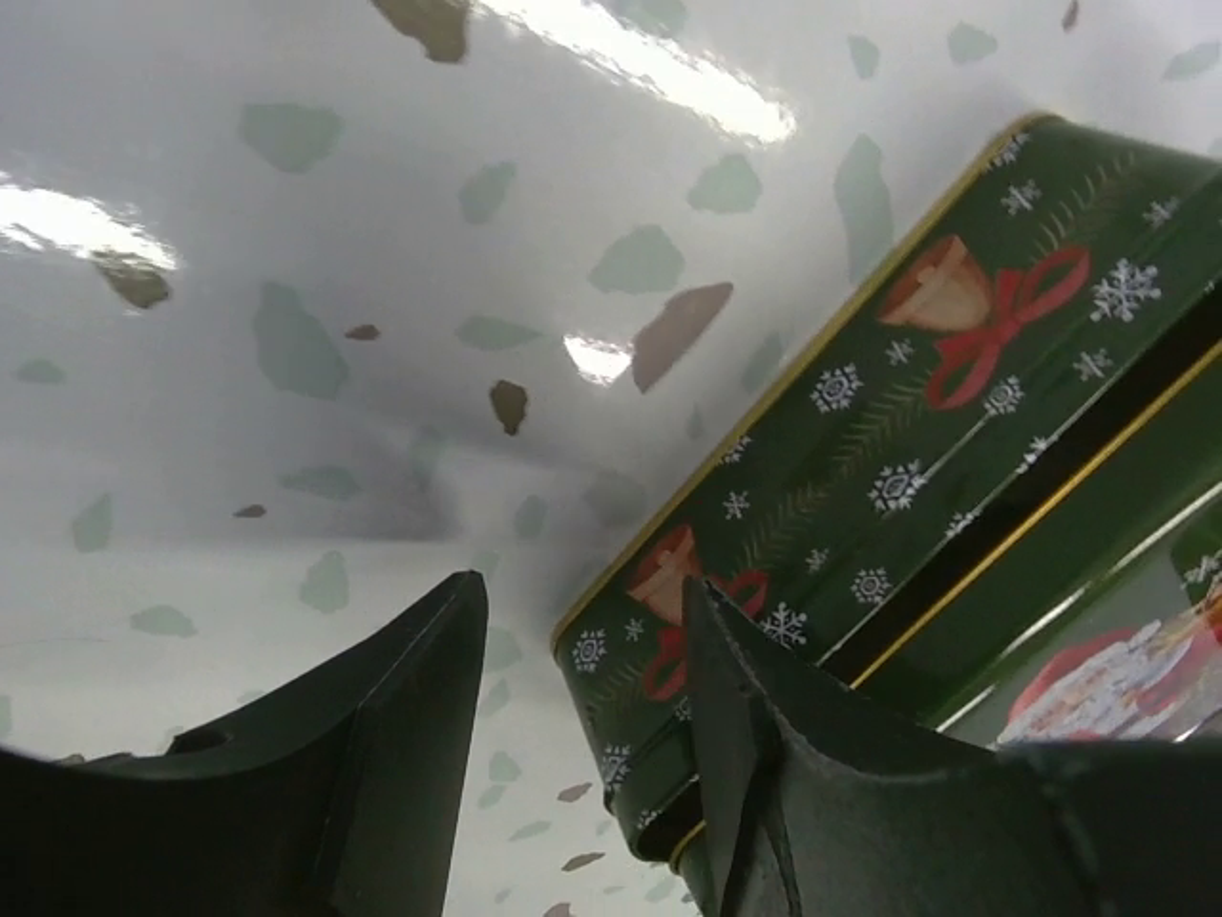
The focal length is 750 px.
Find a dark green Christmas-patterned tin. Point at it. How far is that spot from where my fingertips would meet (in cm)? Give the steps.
Where the fingertips would meet: pixel (581, 588), depth ~ 14.8 cm
Dark green Christmas-patterned tin: pixel (1066, 256), depth ~ 13.1 cm
Forward = object depth - fingertip depth = 13.1 - 14.8 = -1.7 cm
Right of the fingertips ~ 8.7 cm
Down from the fingertips ~ -6.1 cm
Straight-line distance = sqrt(forward**2 + right**2 + down**2) = sqrt((-1.7)**2 + 8.7**2 + (-6.1)**2) = 10.8 cm
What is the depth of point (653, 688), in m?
0.157
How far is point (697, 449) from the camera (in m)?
0.169
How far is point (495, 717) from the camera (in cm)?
19.8
